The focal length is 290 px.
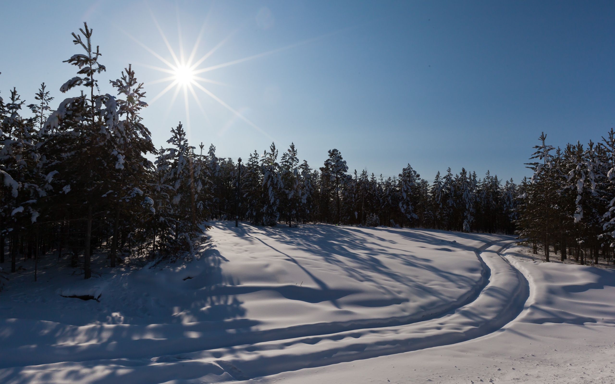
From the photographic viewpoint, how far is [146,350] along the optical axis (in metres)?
7.17

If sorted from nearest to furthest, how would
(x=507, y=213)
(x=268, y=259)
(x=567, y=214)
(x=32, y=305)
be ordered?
(x=32, y=305)
(x=268, y=259)
(x=567, y=214)
(x=507, y=213)

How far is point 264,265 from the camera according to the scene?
14328mm

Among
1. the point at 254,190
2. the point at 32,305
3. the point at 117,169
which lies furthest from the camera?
the point at 254,190

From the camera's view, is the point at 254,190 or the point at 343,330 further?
the point at 254,190

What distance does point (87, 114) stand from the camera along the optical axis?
12516 mm

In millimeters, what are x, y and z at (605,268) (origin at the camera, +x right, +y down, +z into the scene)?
(16599, 4285, 15883)

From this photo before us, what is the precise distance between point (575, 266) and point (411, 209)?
38377mm

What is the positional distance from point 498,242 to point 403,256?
24.0m

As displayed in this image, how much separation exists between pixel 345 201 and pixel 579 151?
3729 cm

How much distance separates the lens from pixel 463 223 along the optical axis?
56750mm

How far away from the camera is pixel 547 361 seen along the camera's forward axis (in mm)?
6914

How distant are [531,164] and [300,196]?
1012 inches

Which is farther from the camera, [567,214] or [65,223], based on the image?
[567,214]

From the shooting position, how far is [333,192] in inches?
2133

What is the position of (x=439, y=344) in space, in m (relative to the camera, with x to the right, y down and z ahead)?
(3.63, 4.20, 7.87)

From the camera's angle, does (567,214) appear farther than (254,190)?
No

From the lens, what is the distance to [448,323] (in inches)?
363

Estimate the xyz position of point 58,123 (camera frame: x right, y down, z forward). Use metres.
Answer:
(-9.45, -2.61, 10.80)

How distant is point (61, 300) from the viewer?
35.9 feet

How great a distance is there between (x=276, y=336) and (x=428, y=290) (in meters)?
7.48

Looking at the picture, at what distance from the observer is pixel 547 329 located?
9141 mm

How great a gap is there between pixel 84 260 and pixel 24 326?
7.82 m
